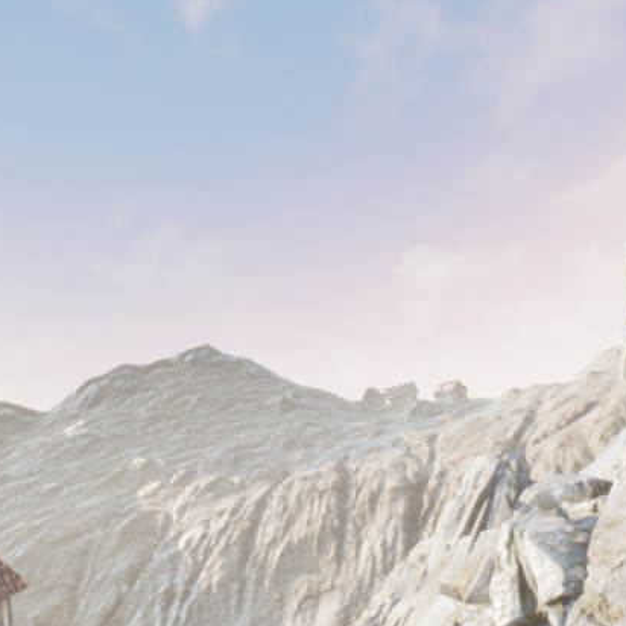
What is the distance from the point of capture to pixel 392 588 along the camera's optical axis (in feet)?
109

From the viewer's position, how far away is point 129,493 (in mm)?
63276

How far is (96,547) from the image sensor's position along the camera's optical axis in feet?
158

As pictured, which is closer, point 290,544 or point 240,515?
point 290,544

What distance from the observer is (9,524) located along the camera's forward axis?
56007 mm

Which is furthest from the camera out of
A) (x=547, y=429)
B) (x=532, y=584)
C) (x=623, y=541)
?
(x=547, y=429)

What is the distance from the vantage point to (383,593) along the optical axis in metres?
33.5

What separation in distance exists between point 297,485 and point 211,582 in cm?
1573

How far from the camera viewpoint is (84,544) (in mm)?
49191

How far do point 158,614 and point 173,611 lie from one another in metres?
1.24

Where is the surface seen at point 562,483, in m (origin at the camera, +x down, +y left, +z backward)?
(9.02, -12.62, -26.03)

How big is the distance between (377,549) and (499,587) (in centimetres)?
1745

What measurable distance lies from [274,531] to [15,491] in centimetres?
4658

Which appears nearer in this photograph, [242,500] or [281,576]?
[281,576]

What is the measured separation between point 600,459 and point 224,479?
43666 millimetres

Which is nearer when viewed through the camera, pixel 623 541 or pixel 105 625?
pixel 623 541

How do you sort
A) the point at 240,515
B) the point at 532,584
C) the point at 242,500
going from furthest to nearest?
the point at 242,500, the point at 240,515, the point at 532,584

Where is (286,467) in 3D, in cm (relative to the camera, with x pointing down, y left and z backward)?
(2122, 395, -6403)

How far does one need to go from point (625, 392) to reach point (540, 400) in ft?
56.3

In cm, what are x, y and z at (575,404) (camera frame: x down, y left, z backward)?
(917, -2439, -4878)

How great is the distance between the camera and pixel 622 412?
41244 mm

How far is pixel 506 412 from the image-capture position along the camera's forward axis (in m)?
57.8

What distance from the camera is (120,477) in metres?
69.1
